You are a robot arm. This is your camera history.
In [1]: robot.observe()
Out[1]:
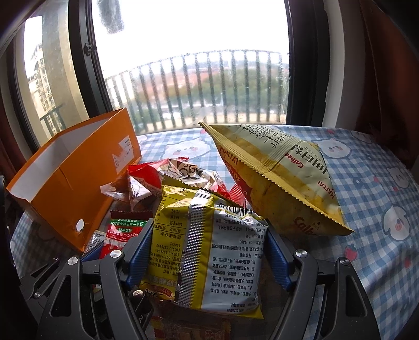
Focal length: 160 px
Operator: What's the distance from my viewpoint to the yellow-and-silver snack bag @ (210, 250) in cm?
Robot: approx. 8.8 centimeters
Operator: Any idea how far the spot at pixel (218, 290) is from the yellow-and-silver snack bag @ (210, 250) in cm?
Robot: approx. 2.6 centimeters
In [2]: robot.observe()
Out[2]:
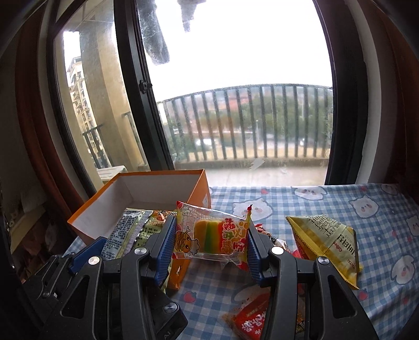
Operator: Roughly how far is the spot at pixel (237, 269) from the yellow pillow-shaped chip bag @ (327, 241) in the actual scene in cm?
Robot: approx. 16.2 centimeters
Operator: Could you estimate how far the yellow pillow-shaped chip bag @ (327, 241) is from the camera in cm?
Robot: approx. 16.3 centimeters
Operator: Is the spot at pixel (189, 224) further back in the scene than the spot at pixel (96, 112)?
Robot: no
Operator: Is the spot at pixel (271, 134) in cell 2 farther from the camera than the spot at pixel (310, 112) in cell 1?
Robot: yes
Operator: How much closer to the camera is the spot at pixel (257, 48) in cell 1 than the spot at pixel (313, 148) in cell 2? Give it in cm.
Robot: 9.6 centimeters
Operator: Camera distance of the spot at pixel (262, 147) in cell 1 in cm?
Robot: approx. 13.1 centimeters
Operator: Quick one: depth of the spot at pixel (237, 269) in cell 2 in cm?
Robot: approx. 25.5 centimeters
